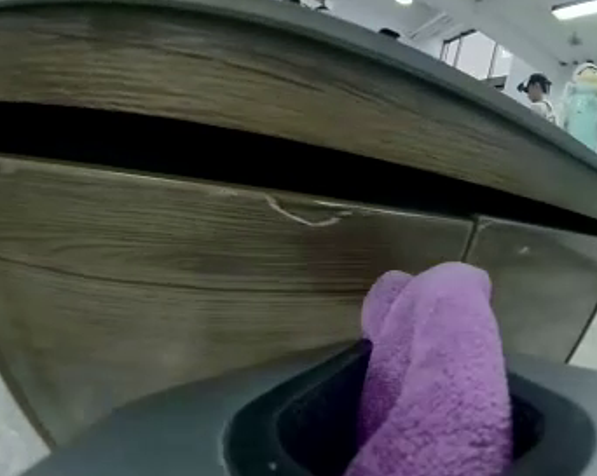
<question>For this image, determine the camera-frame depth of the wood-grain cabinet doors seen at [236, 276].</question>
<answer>Looking through the camera, the wood-grain cabinet doors seen at [236, 276] are about 162 mm away.</answer>
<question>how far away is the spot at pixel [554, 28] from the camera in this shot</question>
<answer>The distance between the lens and the spot at pixel [554, 28] is 1566 mm.</answer>
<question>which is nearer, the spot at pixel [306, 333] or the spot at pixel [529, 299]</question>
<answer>Of the spot at pixel [306, 333] and the spot at pixel [529, 299], the lower depth value goes to the spot at pixel [306, 333].</answer>
